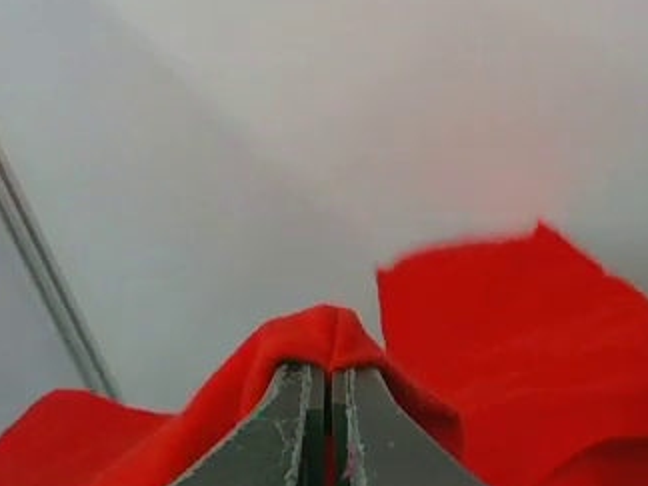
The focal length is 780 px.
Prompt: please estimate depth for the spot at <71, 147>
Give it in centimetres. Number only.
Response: 92.2

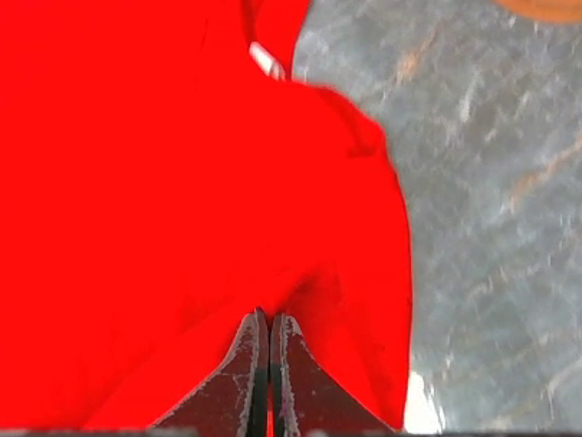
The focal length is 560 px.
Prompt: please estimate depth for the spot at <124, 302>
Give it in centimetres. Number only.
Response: 31.8

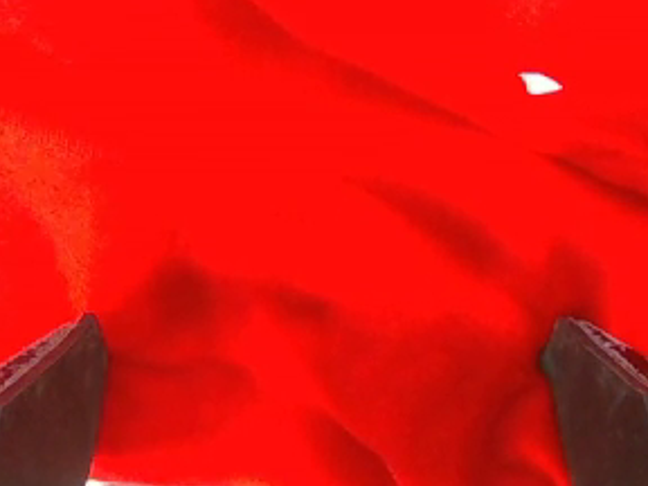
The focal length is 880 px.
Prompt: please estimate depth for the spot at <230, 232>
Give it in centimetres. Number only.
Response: 15.0

